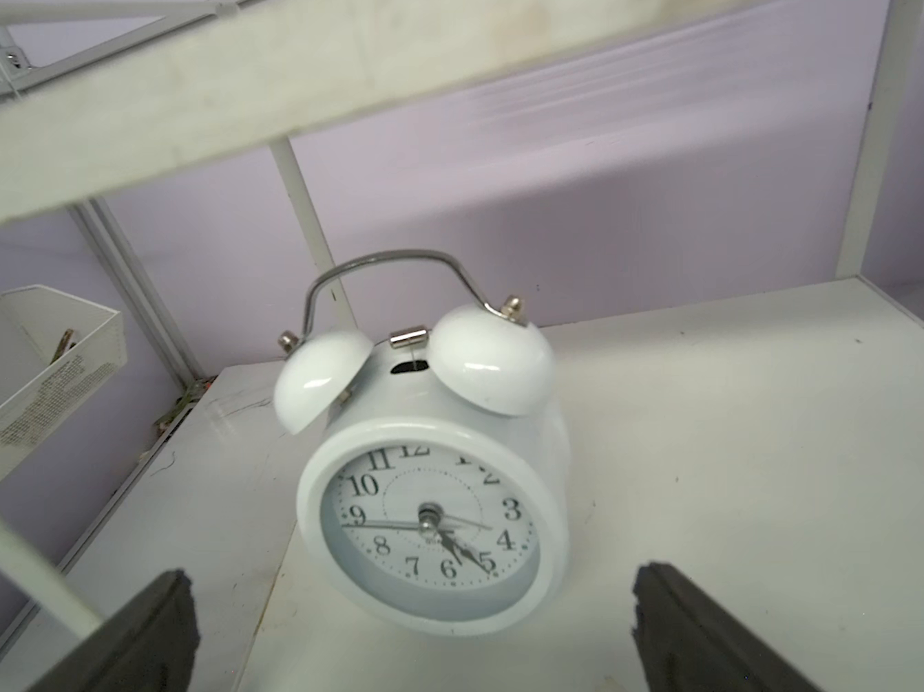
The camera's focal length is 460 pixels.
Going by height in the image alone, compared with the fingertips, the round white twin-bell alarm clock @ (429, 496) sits higher.
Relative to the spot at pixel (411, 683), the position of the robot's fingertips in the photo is higher.
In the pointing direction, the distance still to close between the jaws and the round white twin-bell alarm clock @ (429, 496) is 1.7 inches.
